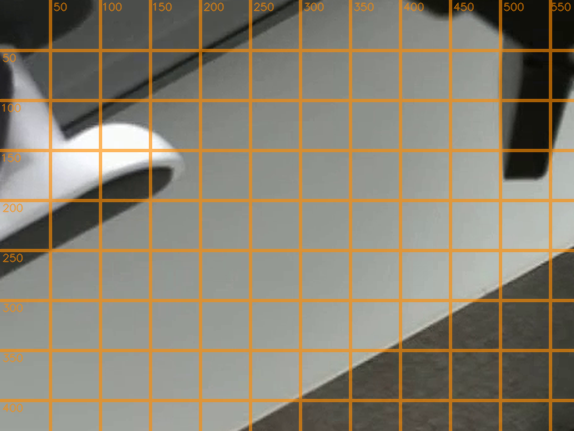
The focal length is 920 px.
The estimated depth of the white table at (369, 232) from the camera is 0.358 metres.
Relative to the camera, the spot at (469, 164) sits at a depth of 0.349 metres.
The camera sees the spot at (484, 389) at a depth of 1.105 metres.
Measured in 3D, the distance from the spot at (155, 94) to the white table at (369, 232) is 0.102 metres.
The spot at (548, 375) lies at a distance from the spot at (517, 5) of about 1.055 metres.
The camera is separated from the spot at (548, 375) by 1.088 metres.
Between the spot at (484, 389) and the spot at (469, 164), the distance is 0.811 metres.
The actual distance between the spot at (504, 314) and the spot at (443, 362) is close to 0.097 metres.
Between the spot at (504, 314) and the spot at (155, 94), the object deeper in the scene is the spot at (504, 314).
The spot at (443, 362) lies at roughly 1.117 metres from the camera.
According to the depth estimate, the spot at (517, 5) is 0.100 metres from the camera.
